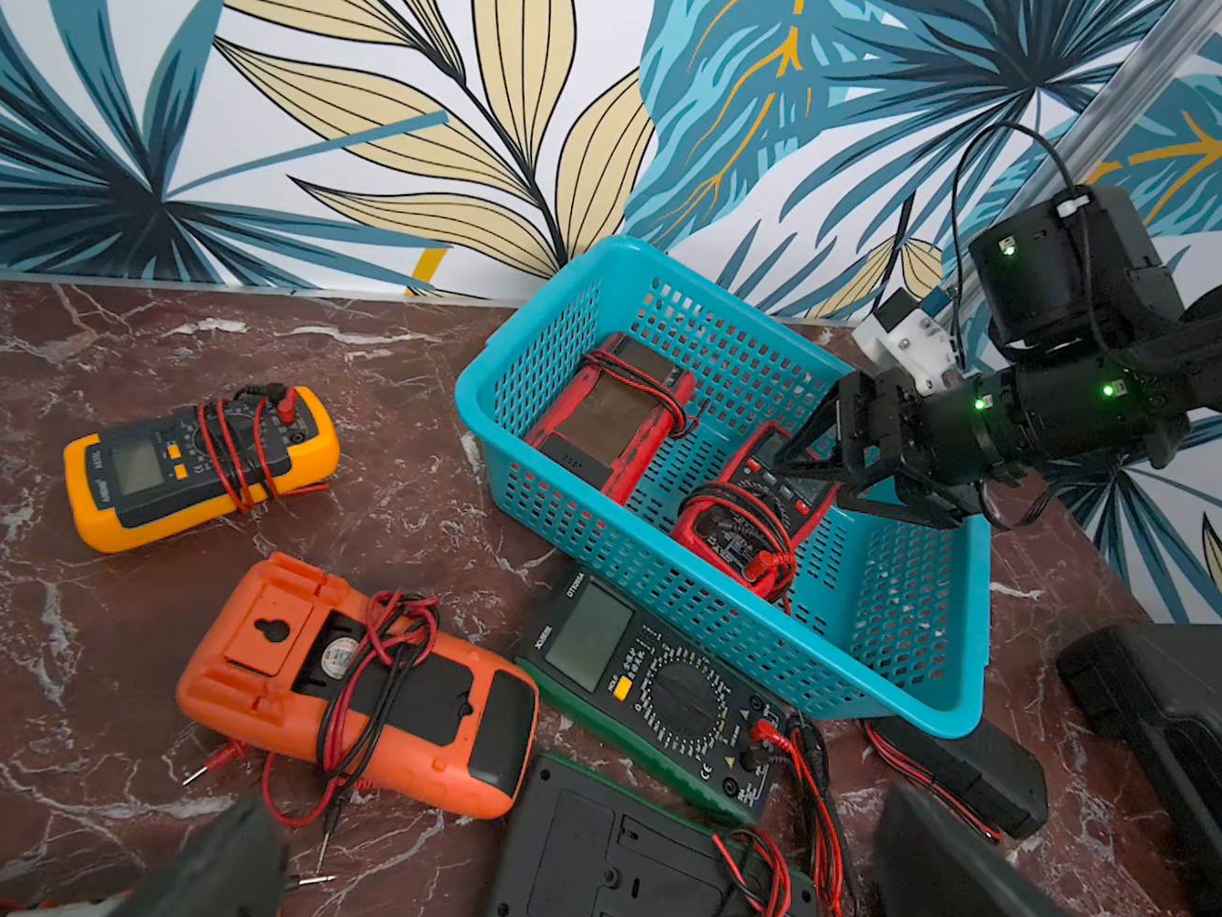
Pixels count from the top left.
What's the depth of the face-up green meter in this frame?
a: 0.388 m
b: 0.667 m

a: 0.388 m

How much is the width of the face-up green meter?
a: 0.078 m
b: 0.050 m
c: 0.122 m

a: 0.078 m

How far should the jaws open to grab the orange multimeter at pixel <195, 465>?
a: 0.018 m
b: 0.036 m
c: 0.071 m

c: 0.071 m

Give me the depth of the basket.
a: 0.444 m
b: 0.233 m

a: 0.444 m

I'd like the real length of the face-up green meter, please.
a: 0.164 m
b: 0.104 m

a: 0.164 m

